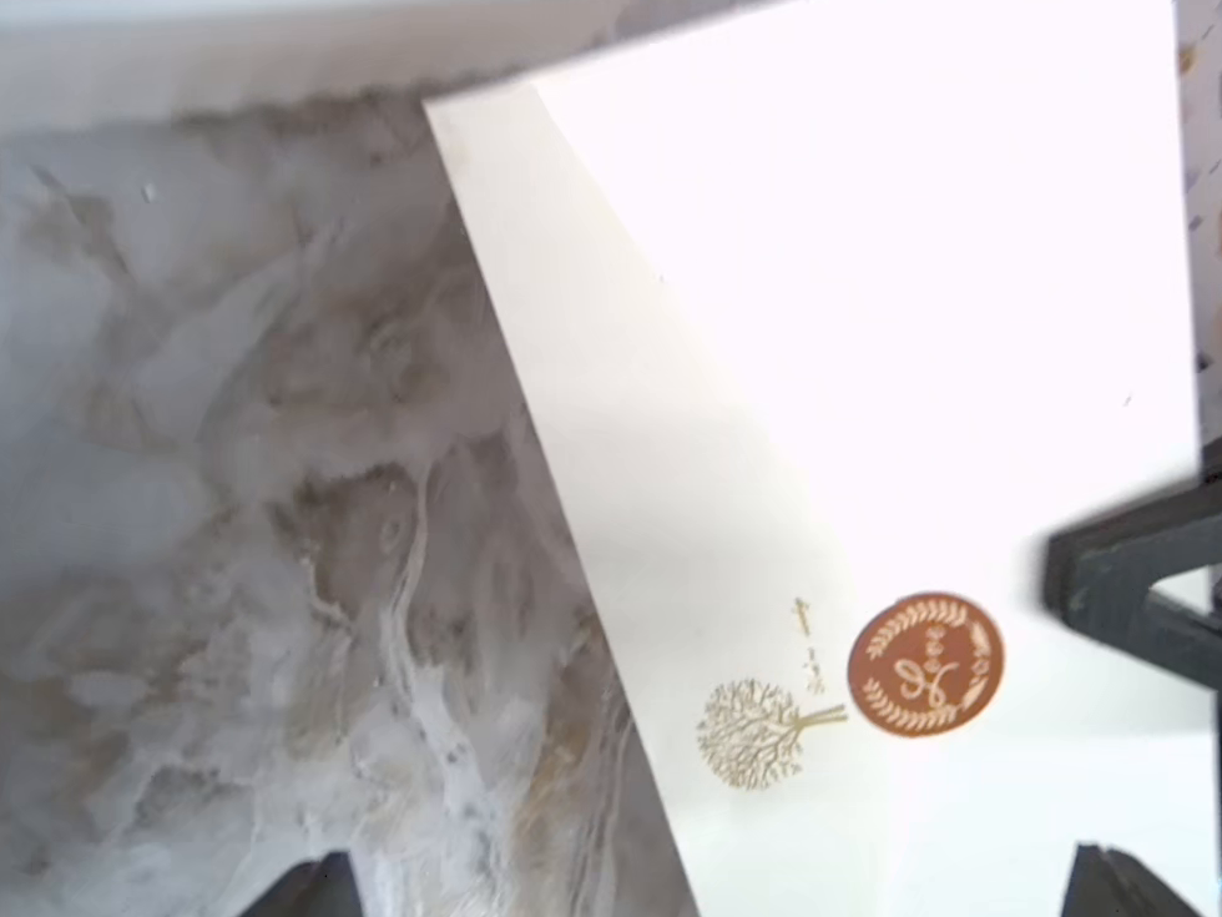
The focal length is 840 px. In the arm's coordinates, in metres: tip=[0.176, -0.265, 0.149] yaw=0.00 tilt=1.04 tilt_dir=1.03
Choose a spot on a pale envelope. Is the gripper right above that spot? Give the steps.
Pale envelope: at (824, 223)
Going straight down, the gripper lands at: (332, 838)
Gap right in the picture ≈ 0.014 m
Gap up in the picture ≈ 0.084 m
Picture right, in the arm's axes = (cos(yaw), sin(yaw)) = (cos(0.00), sin(0.00)) = (1.000, 0.000)
Picture up, in the arm's axes = (-sin(yaw), cos(yaw)) = (0.000, 1.000)
Move = gap right × picture right + gap up × picture up = 0.014 × (1.000, 0.000) + 0.084 × (0.000, 1.000) = (0.014, 0.084) m
Target = tip + move = (0.176, -0.265) + (0.014, 0.084) = (0.190, -0.181) m
Distance to move = √(0.014² + 0.084²) = 0.085 m
Lined up (within 0.02 m)? 0.085 ≥ 0.02, so no
